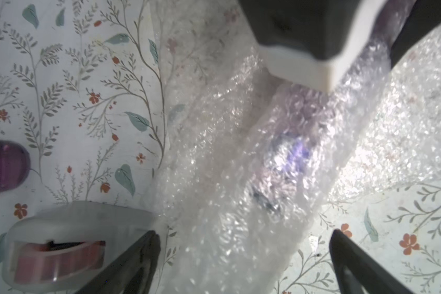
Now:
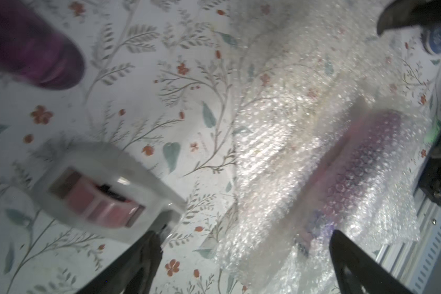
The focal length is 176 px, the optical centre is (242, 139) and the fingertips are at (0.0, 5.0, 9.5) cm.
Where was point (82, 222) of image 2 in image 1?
[35, 286]
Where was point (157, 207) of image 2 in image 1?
[117, 236]
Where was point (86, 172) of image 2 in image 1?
[28, 239]
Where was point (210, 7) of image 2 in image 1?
[87, 27]
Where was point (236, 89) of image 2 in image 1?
[149, 76]
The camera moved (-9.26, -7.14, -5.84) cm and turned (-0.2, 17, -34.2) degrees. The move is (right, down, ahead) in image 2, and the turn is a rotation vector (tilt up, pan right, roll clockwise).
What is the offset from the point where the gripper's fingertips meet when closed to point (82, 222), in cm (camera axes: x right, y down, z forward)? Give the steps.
Match in image 1: (35, 286)
Lens distortion: small
Without the rotation = (35, 286) rotated by (0.2, -17, 34.2) degrees = (-276, 124)
Disparity in x = -276 - 82 = -358 px
Pixels from centre = -276 - 242 = -518 px
Depth = (focal length × move right - pixels from centre × move ahead) / disparity = (176 × (-9.26) - (-518) × (-5.84)) / (-358) = (-1629.76 - 3025.12) / (-358) = -4654.88 / (-358) = 13.0 cm
Right of the camera ≈ -11.9 cm
Down from the camera ≈ 5.8 cm
Offset = (right, down, depth) - fingertips = (-11.9, 5.8, 13.0) - (0.0, 5.0, 9.5) = (-11.9, 0.8, 3.5) cm
Would the fingertips close on that exact spot? no
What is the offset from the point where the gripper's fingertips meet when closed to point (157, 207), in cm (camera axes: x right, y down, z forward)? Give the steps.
Match in image 1: (117, 236)
Lens distortion: small
Without the rotation = (117, 236) rotated by (0.2, -17, 34.2) degrees = (-38, 133)
Disparity in x = -38 - 157 = -195 px
Pixels from centre = -38 - 242 = -280 px
Depth = (focal length × move right - pixels from centre × move ahead) / disparity = (176 × (-9.26) - (-280) × (-5.84)) / (-195) = (-1629.76 - 1635.2) / (-195) = -3264.96 / (-195) = 16.7 cm
Right of the camera ≈ -8.2 cm
Down from the camera ≈ 6.1 cm
Offset = (right, down, depth) - fingertips = (-8.2, 6.1, 16.7) - (0.0, 5.0, 9.5) = (-8.2, 1.1, 7.2) cm
Would the fingertips close on that exact spot? no
